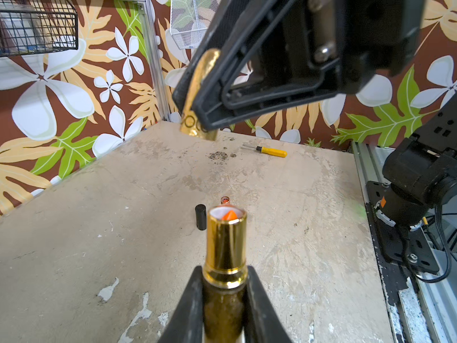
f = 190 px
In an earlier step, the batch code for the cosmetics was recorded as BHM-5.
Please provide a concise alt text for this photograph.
A gripper holds an upright gold tube with an orange tip above a worn table while a black robotic gripper holds a gold piece overhead.
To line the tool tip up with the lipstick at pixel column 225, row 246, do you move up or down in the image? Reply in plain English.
Direction: up.
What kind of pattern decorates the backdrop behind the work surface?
The backdrop bears a pattern of large flowers and leaves on a brown ground.
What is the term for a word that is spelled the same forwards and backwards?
Such a word is called a palindrome.
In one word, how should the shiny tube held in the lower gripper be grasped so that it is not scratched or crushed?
Gently
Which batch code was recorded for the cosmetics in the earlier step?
The recorded batch code was BHM-5.
